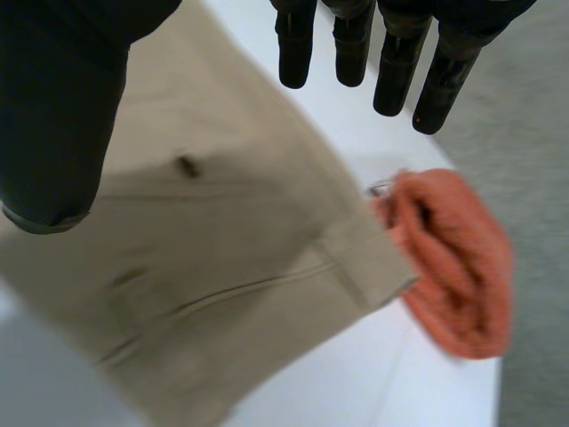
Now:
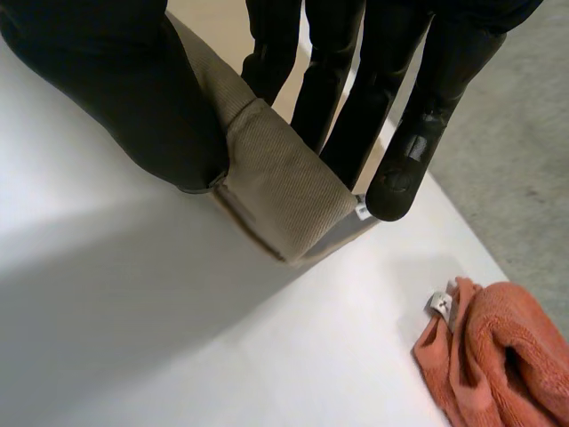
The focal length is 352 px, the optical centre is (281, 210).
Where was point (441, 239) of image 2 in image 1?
[393, 143]
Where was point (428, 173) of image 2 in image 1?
hidden
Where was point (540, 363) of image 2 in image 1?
[437, 206]
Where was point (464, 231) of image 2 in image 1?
[420, 139]
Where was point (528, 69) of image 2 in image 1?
out of view
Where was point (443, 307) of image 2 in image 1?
[381, 187]
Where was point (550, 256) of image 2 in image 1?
[496, 153]
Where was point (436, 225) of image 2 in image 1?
[390, 132]
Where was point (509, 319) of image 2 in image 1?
[419, 180]
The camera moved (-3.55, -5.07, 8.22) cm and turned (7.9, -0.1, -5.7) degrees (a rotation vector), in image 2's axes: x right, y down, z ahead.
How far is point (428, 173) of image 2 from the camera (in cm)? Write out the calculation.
Match in image 1: hidden, so can't triangulate
Depth ≈ 62.6 cm
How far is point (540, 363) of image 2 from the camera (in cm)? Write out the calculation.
Match in image 1: (437, 206)
Lens distortion: small
Without the rotation = (437, 206) rotated by (-7.9, 0.1, 5.7) degrees = (437, 271)
Parallax in x = 437 - 540 = -103 px
Pixels from centre = 437 - 281 = 156 px
Depth = (focal length * move right - pixels from centre * move ahead) / parallax = (352 * (-3.55) - 156 * 8.22) / (-103) = (-1249.6 - 1282.32) / (-103) = -2531.92 / (-103) = 24.6 cm
